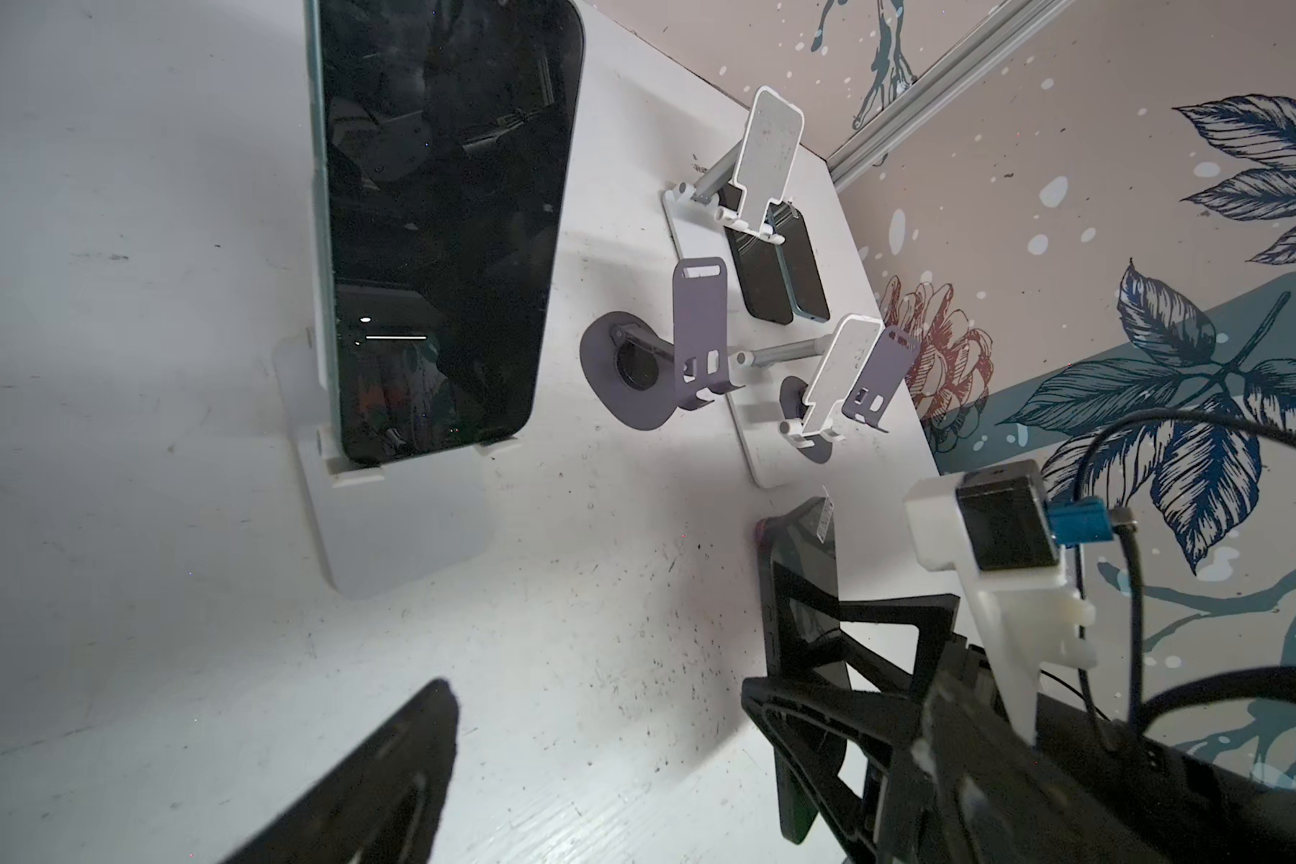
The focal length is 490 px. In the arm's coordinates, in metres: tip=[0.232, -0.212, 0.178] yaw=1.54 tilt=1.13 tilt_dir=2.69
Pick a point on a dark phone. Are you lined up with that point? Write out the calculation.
Dark phone: pixel (441, 224)
Spot straight below the gripper: (422, 708)
Offset right in the picture: about -0.058 m (as if seen from straight overhead; perspective puts the point's pixel right of the landing spot)
Offset up in the picture: about 0.120 m
Picture right, in the arm's axes = (cos(yaw), sin(yaw)) = (cos(1.54), sin(1.54)) = (0.031, 1.000)
Picture up, in the arm's axes = (-sin(yaw), cos(yaw)) = (-1.000, 0.031)
Move = offset right * picture right + offset up * picture up = -0.058 * (0.031, 1.000) + 0.120 * (-1.000, 0.031) = (-0.122, -0.054) m
Target = tip + move = (0.232, -0.212) + (-0.122, -0.054) = (0.110, -0.266) m
Length of the move = sqrt((-0.122)^2 + (-0.054)^2) = 0.133 m
Lined up (within 0.02 m)? 0.133 >= 0.02, so no
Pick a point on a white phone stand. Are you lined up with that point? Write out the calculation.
White phone stand: pixel (397, 538)
Spot straight below the gripper: (422, 708)
Offset right in the picture: about -0.027 m
Offset up in the picture: about 0.061 m
Picture right, in the arm's axes = (cos(yaw), sin(yaw)) = (cos(1.54), sin(1.54)) = (0.031, 1.000)
Picture up, in the arm's axes = (-sin(yaw), cos(yaw)) = (-1.000, 0.031)
Move = offset right * picture right + offset up * picture up = -0.027 * (0.031, 1.000) + 0.061 * (-1.000, 0.031) = (-0.062, -0.025) m
Target = tip + move = (0.232, -0.212) + (-0.062, -0.025) = (0.170, -0.237) m
Length of the move = sqrt((-0.062)^2 + (-0.025)^2) = 0.067 m
Lined up (within 0.02 m)? 0.067 >= 0.02, so no
